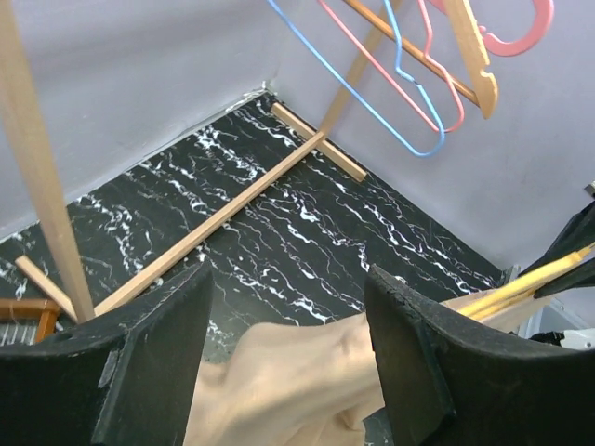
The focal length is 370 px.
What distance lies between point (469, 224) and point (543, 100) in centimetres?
30.1

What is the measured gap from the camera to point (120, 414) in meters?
0.070

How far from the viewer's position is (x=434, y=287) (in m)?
0.730

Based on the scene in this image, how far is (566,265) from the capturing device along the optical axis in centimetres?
21.2

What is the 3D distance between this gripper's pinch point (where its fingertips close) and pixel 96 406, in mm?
93

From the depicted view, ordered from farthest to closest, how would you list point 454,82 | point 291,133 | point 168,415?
point 291,133
point 454,82
point 168,415

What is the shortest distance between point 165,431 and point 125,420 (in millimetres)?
27

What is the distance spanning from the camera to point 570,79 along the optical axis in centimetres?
58.8

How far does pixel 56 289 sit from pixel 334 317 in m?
0.414

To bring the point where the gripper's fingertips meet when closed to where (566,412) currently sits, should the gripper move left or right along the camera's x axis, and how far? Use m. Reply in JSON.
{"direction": "right", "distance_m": 0.035}

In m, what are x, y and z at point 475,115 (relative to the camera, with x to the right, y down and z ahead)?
(0.359, -0.213, 0.701)

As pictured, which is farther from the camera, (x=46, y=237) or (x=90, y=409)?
(x=46, y=237)

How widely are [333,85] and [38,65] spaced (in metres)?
0.593

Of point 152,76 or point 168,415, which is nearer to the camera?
point 168,415

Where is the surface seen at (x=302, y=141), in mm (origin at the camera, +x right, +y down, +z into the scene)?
(28, -194, 845)

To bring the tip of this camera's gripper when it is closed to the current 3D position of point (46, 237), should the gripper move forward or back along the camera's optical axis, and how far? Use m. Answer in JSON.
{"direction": "forward", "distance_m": 0.135}

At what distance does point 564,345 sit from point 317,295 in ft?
1.249

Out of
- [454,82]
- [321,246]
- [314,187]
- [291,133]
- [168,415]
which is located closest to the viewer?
[168,415]

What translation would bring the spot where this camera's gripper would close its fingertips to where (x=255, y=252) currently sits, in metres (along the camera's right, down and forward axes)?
(-0.060, 0.028, 0.487)

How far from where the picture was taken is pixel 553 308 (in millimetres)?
813

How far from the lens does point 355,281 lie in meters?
0.673

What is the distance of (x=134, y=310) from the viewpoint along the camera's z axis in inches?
3.60

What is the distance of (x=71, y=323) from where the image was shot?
1.570 feet

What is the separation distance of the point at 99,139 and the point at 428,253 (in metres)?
0.660

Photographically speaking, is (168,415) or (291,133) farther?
(291,133)

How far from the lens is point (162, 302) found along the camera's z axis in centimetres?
9.8

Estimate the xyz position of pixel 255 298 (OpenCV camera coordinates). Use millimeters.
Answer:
(-57, 118, 588)
